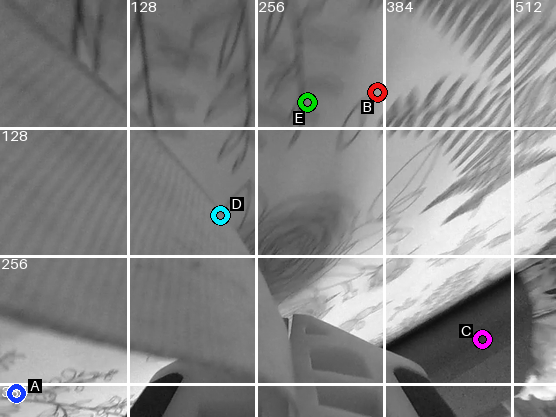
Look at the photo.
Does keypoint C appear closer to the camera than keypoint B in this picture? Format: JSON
{"result": false}
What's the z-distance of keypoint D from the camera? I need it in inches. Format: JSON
{"result_in": 2.3}
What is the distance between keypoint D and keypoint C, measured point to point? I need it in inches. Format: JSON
{"result_in": 9.7}
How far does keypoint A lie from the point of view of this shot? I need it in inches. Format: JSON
{"result_in": 2.8}
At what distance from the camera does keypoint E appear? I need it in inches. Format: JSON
{"result_in": 2.1}
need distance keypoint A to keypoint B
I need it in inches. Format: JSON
{"result_in": 3.7}
